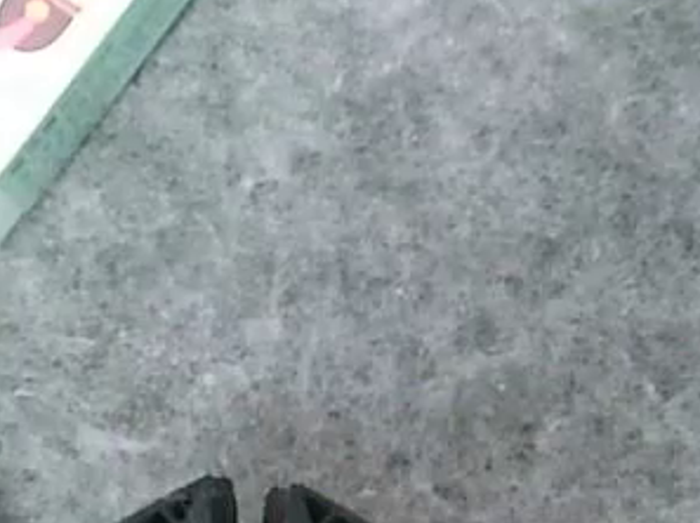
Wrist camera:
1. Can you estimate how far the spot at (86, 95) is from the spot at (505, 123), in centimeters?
5.8
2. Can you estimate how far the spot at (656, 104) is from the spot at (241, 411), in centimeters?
7.3
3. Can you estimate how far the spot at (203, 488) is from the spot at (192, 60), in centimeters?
6.4
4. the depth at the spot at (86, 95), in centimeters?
14.2
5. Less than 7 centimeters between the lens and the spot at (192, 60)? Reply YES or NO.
NO
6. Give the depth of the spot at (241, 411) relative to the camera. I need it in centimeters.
14.2
